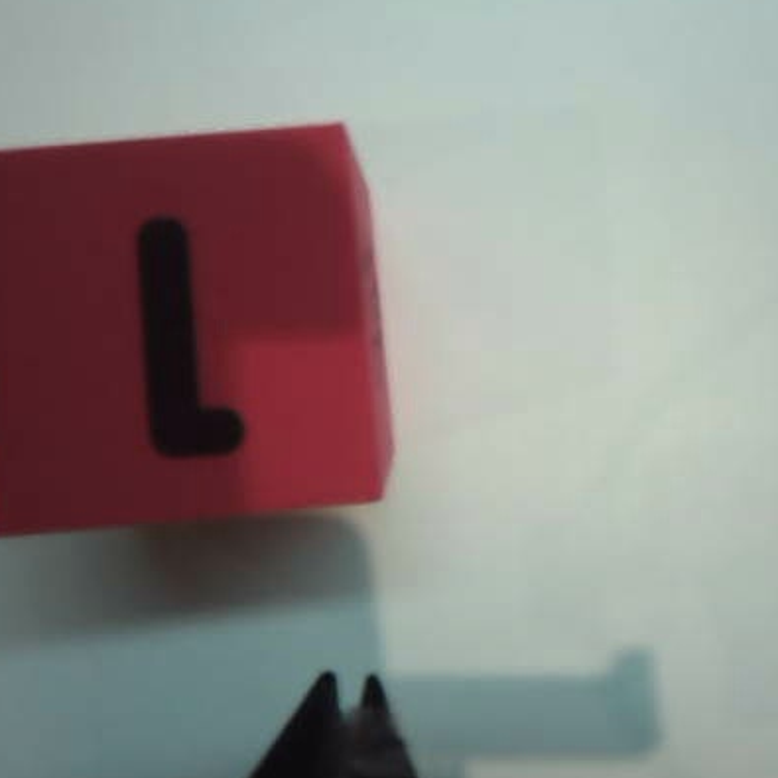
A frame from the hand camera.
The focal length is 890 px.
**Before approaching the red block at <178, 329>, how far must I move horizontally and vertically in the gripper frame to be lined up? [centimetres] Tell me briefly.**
It's 2.4 cm left and 2.6 cm up.

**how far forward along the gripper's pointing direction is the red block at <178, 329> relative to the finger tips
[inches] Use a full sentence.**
In the pointing direction, the distance still to close between the jaws and the red block at <178, 329> is 1.5 in.

